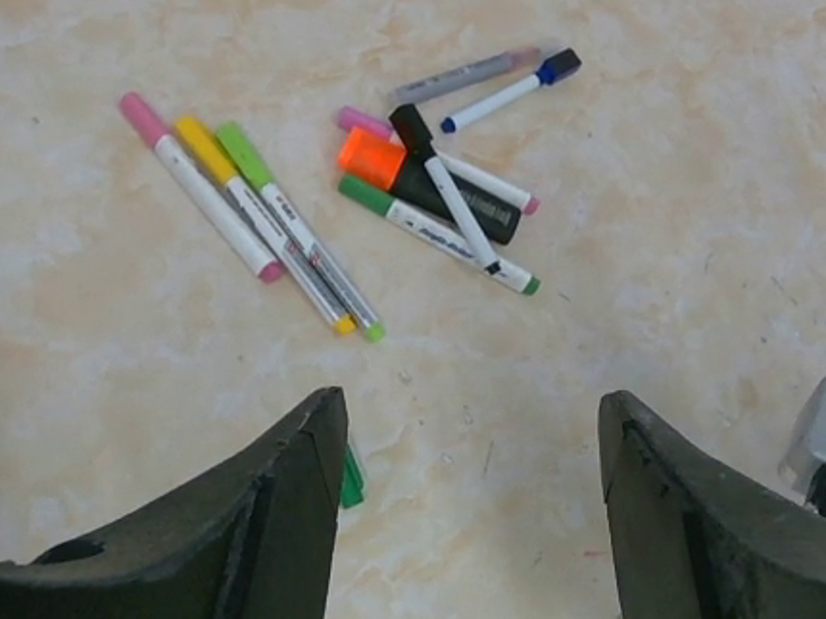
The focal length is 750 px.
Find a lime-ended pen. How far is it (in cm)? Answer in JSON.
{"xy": [237, 145], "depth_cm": 39.3}
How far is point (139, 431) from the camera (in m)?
0.350
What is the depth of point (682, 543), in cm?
8.9
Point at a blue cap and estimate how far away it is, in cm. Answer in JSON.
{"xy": [561, 64], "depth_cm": 46.5}
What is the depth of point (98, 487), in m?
0.338
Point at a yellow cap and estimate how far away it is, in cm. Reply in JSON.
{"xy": [189, 129], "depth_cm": 38.8}
